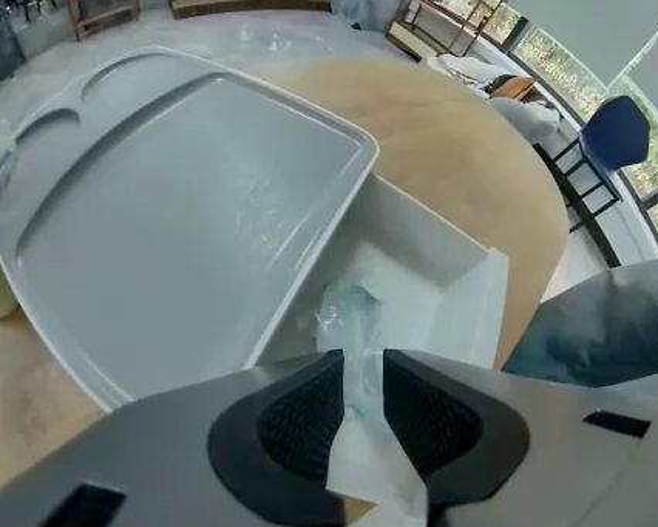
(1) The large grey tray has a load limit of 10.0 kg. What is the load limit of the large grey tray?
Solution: 10.0 kg
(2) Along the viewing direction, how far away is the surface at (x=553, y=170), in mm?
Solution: 1178 millimetres
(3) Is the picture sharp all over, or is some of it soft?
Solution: The picture is rather soft and smeared, with little fine detail.
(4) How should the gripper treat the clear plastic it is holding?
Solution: Grip it gently and avoid tearing it.
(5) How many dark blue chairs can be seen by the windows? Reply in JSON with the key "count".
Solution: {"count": 1}
